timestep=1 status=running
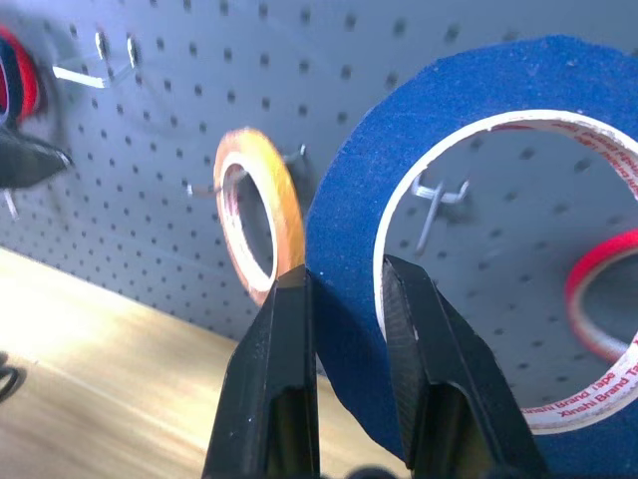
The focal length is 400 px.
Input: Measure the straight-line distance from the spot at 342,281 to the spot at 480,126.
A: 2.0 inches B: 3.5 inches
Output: A
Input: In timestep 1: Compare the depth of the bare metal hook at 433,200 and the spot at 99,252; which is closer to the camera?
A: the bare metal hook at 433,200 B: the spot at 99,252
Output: A
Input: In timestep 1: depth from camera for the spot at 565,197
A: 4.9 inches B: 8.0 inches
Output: B
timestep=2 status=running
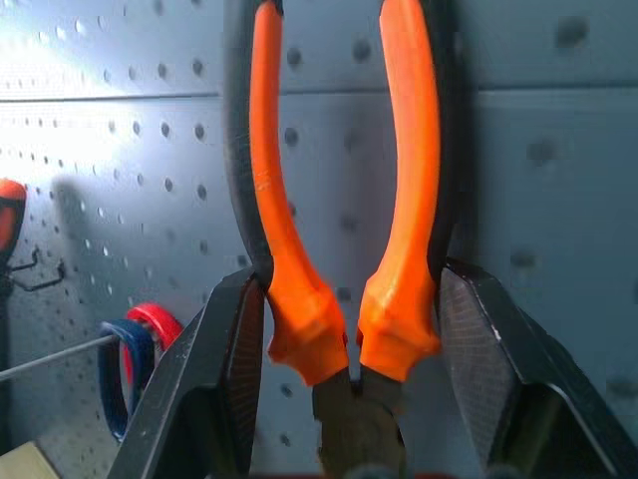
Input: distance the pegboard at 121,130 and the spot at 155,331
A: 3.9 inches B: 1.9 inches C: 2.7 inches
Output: A
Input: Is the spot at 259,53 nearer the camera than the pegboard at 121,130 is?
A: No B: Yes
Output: B
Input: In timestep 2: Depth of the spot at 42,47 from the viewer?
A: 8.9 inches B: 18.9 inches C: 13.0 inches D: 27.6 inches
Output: A
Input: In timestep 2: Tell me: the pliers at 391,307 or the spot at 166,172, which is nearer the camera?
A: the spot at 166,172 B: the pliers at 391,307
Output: B
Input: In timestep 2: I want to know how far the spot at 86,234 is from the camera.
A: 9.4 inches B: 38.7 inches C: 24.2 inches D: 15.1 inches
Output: A
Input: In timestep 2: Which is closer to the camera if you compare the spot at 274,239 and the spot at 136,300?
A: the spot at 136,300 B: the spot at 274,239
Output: B
